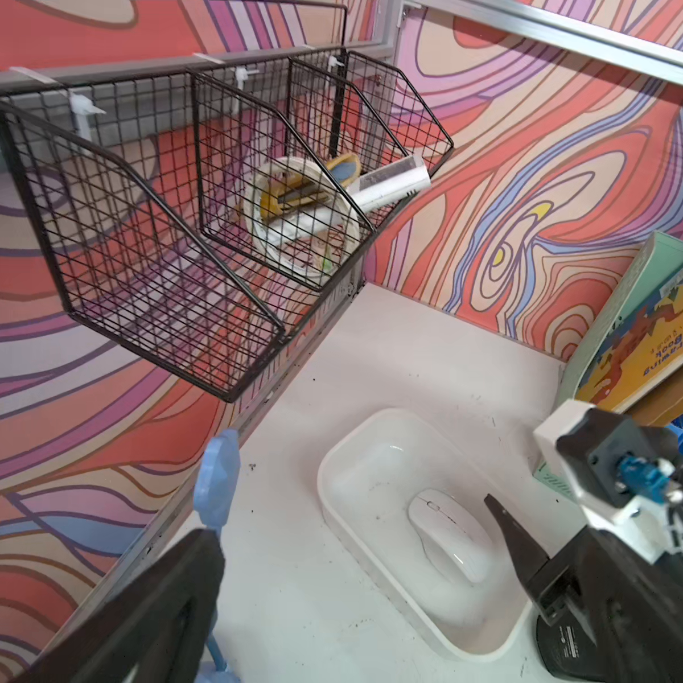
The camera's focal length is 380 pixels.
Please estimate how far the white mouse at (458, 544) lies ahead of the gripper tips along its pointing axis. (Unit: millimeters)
220 millimeters forward.
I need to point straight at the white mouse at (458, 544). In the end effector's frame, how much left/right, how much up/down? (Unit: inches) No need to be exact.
It's 3 inches right and 12 inches down in the gripper's frame.
